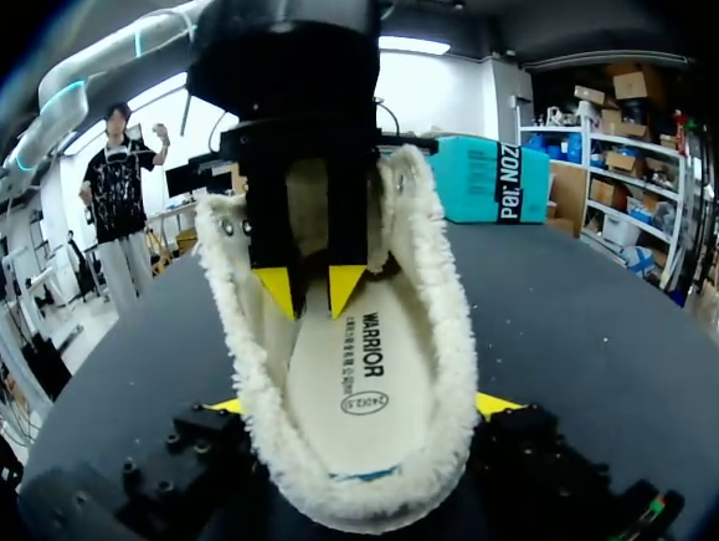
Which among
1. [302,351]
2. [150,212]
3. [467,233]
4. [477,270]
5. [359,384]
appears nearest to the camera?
[359,384]

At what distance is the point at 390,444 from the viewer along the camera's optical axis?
0.219ft

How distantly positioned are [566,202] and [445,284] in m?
2.341

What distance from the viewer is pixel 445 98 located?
2932mm

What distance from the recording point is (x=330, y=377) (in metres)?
0.098

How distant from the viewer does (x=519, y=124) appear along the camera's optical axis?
2804 mm

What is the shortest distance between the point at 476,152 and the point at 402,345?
0.375 m

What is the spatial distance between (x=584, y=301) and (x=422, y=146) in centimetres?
19.7

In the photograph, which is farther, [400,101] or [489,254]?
[400,101]

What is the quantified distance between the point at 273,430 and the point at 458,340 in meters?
0.062

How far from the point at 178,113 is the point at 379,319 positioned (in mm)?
3806

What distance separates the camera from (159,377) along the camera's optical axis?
0.403ft

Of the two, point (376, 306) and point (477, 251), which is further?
point (477, 251)

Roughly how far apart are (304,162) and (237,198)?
4.4cm

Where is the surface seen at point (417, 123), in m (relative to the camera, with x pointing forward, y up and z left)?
(3.027, 1.971, -0.759)

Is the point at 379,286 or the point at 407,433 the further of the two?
the point at 379,286

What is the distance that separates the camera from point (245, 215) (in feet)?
0.455

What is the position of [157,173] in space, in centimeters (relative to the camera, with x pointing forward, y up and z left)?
(240.3, 130.6, 255.5)

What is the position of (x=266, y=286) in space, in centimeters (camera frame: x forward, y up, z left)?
(14.2, -0.9, 5.3)

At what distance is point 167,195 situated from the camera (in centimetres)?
251.3

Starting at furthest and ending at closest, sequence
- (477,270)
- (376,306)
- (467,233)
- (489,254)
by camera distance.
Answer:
1. (467,233)
2. (489,254)
3. (477,270)
4. (376,306)

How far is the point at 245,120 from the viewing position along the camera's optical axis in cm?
11.1

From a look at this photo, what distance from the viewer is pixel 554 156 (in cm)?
219.2
